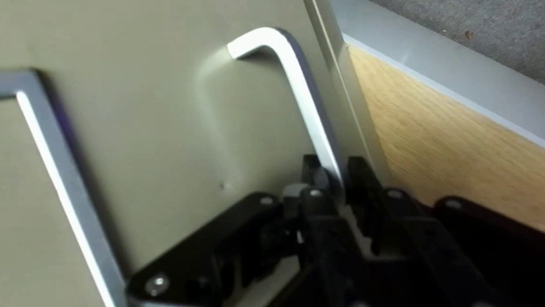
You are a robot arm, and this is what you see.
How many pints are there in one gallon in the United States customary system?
Eight pints.
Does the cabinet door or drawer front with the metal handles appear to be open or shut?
It appears shut.
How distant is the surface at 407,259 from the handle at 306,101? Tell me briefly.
Roughly 9.0 cm in a straight line.
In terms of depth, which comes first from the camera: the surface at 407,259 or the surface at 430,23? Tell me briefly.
The surface at 407,259 is in front.
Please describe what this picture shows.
The picture shows a black robotic gripper at the end of a curved silver handle on a beige panel, with another silver handle to the left and a wood-toned surface to the right.
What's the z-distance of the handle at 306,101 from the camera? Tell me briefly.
It's about 16.7 cm away.
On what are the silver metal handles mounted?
The silver metal handles are mounted on a beige, flat panel.
